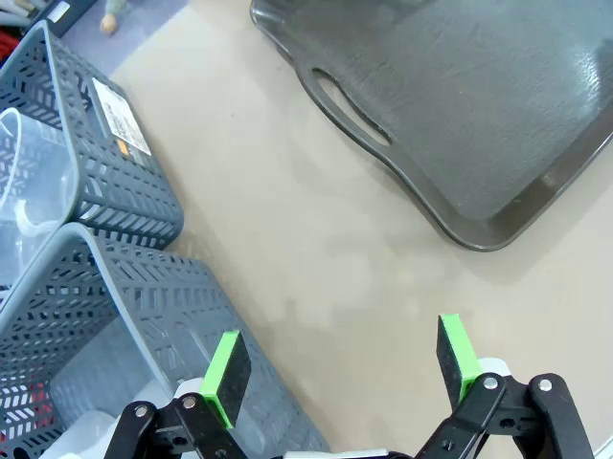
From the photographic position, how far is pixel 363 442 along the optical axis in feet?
0.752

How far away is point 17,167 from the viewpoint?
18.7cm

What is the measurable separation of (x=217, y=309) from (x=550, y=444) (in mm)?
212

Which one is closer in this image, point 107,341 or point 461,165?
point 461,165

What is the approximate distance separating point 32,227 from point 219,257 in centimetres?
15.7

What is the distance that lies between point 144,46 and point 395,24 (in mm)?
268

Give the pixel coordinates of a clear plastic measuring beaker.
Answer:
(28,181)

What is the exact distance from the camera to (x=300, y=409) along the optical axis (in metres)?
0.237

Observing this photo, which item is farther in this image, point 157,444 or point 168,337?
point 168,337

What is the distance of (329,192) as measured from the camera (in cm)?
25.4

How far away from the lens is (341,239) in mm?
249

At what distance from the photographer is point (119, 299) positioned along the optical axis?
0.455 ft

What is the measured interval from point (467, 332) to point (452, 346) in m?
0.133

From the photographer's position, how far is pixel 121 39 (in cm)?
153.8

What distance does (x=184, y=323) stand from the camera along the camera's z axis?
0.180 metres

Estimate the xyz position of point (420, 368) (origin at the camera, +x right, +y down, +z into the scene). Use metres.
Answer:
(0.080, 0.095, 0.227)

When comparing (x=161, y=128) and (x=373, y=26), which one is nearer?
(x=373, y=26)

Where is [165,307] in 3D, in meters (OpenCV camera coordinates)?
(-0.077, 0.039, 0.172)
